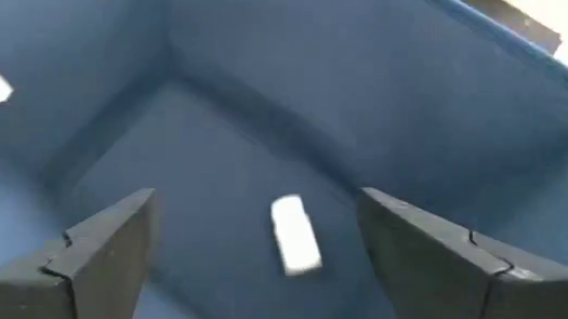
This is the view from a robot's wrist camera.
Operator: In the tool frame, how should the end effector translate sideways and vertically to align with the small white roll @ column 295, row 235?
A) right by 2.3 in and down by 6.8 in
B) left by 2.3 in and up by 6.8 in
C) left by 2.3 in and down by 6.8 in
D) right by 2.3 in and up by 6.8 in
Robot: A) right by 2.3 in and down by 6.8 in
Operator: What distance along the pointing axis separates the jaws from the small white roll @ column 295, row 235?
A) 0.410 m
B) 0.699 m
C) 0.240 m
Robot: C) 0.240 m
